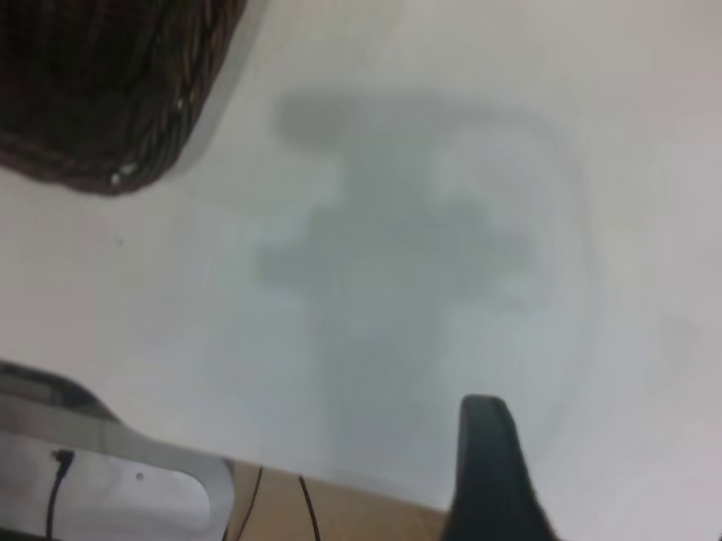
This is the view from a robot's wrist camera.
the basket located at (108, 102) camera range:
34.2 centimetres.
